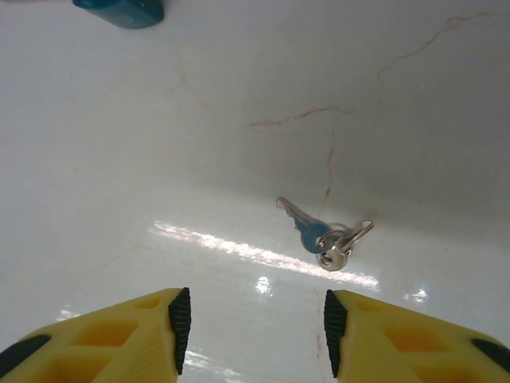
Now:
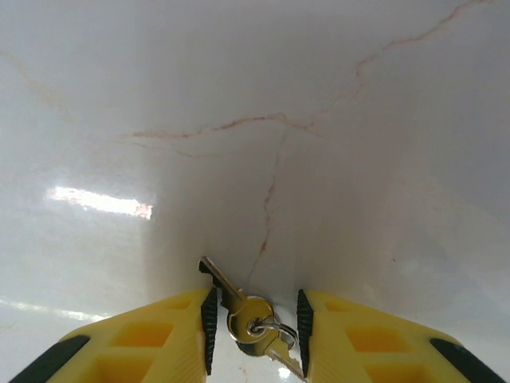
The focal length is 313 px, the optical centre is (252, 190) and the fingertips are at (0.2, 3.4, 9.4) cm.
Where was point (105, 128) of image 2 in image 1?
[235, 122]
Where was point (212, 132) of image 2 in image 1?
[294, 119]
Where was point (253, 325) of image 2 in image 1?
[319, 241]
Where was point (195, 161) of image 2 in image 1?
[284, 138]
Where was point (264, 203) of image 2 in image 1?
[327, 162]
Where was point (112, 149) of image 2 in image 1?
[238, 134]
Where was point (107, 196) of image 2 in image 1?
[233, 162]
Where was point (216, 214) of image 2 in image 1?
[295, 170]
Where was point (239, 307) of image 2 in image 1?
[307, 230]
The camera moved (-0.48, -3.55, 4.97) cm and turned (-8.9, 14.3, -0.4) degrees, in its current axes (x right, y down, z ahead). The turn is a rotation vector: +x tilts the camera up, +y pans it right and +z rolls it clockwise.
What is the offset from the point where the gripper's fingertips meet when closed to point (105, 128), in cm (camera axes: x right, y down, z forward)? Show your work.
Match in image 1: (235, 122)
Lens distortion: small
With the camera's turn undone = (235, 122) rotated by (8.9, -14.3, 0.4) degrees = (151, 64)
Parallax in y = 64 − 128 = -64 px
Pixels from centre = 64 − 190 = -126 px
Depth = (focal length × move down − pixels from centre × move ahead) / parallax = (313 × (-3.55) − (-126) × 4.97) / (-64) = (-1111.15 − (-626.22)) / (-64) = -484.93 / (-64) = 7.6 cm
Right of the camera = (x − centre x) × depth / focal length = (105 − 252) × 7.6 / 313 = -3.6 cm
Down from the camera = (y − centre y) × depth / focal length = (128 − 190) × 7.6 / 313 = -1.5 cm
From the fingertips = (right, down, depth) − fingertips = (-3.6, -1.5, 7.6) − (0.2, 3.4, 9.4) = (-3.8, -4.9, -1.8) cm
Between the fingers? no
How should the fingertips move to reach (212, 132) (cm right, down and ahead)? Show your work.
Match in image 1: (294, 119)
Lens distortion: small
With the camera's turn undone = (294, 119) rotated by (8.9, -14.3, 0.4) degrees = (216, 66)
Parallax in y = 66 − 132 = -66 px
Pixels from centre = 66 − 190 = -124 px
Depth = (focal length × move down − pixels from centre × move ahead) / parallax = (313 × (-3.55) − (-124) × 4.97) / (-66) = (-1111.15 − (-616.28)) / (-66) = -494.87 / (-66) = 7.5 cm
Right of the camera = (x − centre x) × depth / focal length = (212 − 252) × 7.5 / 313 = -1.0 cm
Down from the camera = (y − centre y) × depth / focal length = (132 − 190) × 7.5 / 313 = -1.4 cm
From the fingertips = (right, down, depth) − fingertips = (-1.0, -1.4, 7.5) − (0.2, 3.4, 9.4) = (-1.2, -4.8, -1.9) cm
Between the fingers? no
